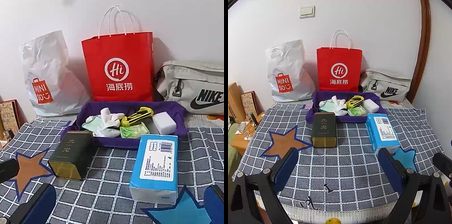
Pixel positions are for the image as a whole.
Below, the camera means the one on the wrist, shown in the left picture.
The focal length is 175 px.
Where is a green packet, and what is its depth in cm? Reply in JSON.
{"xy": [134, 131], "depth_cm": 48.0}
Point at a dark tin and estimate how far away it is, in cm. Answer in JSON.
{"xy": [71, 155], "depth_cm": 38.1}
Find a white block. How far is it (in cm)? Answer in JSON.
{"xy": [165, 122], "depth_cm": 50.0}
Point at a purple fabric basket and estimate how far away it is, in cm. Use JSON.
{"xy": [172, 107], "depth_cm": 57.3}
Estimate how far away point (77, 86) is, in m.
0.611
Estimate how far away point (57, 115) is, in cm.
64.6
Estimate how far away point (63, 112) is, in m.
0.632
